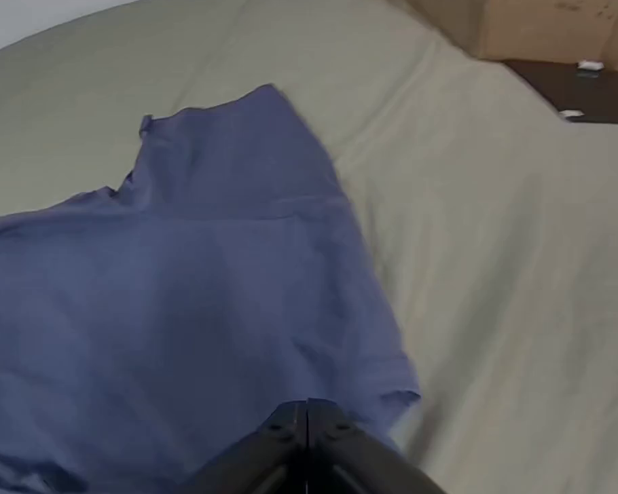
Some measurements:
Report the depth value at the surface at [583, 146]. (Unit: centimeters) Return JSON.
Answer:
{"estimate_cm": 35.1}
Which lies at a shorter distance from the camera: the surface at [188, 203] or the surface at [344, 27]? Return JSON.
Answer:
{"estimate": "surface at [188, 203]"}
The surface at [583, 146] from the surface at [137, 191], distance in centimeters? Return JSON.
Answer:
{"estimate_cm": 46.7}
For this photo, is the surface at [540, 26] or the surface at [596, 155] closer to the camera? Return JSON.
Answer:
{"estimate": "surface at [596, 155]"}
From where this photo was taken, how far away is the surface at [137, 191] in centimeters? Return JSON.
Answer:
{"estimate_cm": 32.8}
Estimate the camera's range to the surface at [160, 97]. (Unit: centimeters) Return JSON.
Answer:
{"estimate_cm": 43.8}
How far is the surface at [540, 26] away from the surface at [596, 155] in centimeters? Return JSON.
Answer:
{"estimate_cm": 24.0}
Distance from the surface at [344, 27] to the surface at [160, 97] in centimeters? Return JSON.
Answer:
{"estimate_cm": 31.1}
